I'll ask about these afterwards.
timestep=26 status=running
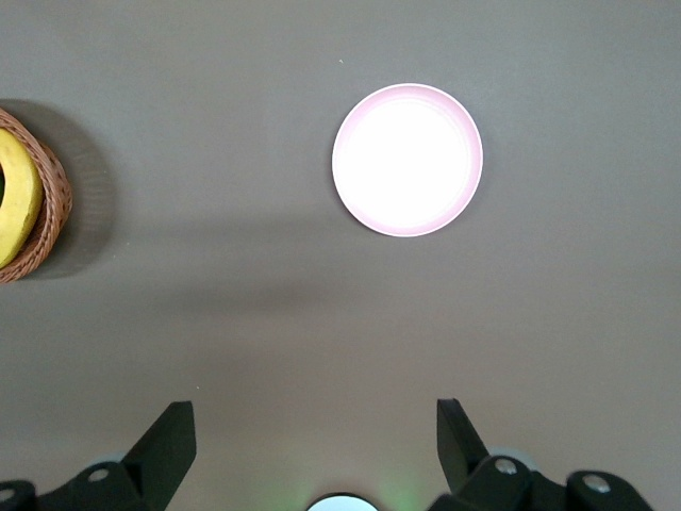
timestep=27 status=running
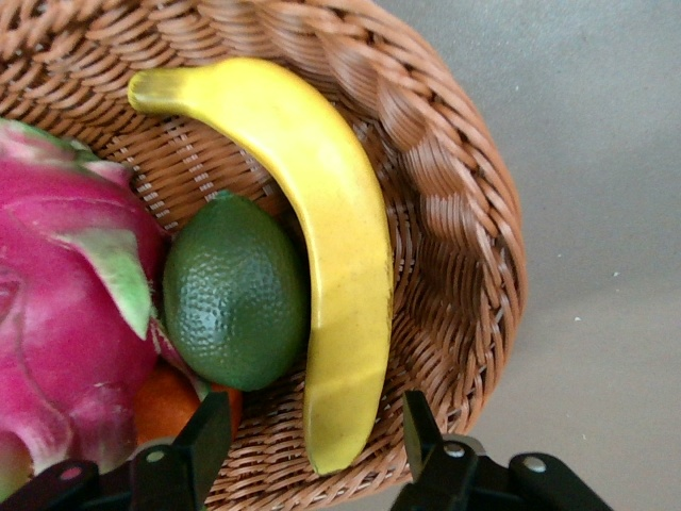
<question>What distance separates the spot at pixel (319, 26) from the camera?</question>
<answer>About 12.8 cm</answer>
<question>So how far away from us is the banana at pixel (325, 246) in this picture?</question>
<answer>About 16.1 cm</answer>
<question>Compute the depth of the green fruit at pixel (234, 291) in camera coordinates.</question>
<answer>About 15.9 cm</answer>
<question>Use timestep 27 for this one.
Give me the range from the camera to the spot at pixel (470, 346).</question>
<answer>About 15.9 cm</answer>
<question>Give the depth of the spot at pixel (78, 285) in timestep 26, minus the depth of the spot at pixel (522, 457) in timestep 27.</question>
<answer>50.9 cm</answer>
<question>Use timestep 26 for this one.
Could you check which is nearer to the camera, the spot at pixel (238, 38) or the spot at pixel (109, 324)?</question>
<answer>The spot at pixel (238, 38)</answer>
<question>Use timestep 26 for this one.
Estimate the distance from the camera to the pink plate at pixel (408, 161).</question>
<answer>About 55.6 cm</answer>
